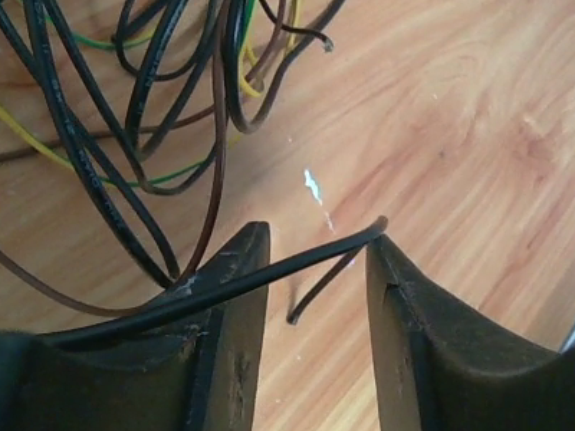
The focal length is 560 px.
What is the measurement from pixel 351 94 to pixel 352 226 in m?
0.048

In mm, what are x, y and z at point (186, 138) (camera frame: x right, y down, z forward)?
(-29, -22, 160)

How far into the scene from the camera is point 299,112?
0.604ft

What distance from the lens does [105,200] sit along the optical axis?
143mm

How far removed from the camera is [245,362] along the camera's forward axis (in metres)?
0.116

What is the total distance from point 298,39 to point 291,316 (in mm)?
92

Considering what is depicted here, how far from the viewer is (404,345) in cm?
8.4

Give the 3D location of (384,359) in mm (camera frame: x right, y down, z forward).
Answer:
(19, 27, 109)

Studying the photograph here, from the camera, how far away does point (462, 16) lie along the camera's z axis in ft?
0.766

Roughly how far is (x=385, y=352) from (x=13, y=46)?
0.105 metres

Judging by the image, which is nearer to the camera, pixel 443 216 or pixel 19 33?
pixel 19 33

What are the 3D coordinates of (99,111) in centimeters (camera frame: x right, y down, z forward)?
(-4.8, -2.7, 14.3)

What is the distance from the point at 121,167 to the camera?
149mm

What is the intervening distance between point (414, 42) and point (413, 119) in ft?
0.101

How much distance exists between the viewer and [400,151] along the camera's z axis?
216 mm

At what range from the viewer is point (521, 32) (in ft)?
0.864

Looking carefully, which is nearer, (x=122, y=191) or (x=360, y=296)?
(x=122, y=191)

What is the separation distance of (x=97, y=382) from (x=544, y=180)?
28.7 centimetres

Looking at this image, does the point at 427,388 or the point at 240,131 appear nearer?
the point at 427,388

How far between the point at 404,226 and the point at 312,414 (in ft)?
0.255

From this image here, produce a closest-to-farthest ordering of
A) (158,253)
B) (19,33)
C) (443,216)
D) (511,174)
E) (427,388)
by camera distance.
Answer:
(427,388)
(19,33)
(158,253)
(443,216)
(511,174)

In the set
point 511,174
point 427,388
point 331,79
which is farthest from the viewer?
point 511,174

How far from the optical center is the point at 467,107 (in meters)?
0.241
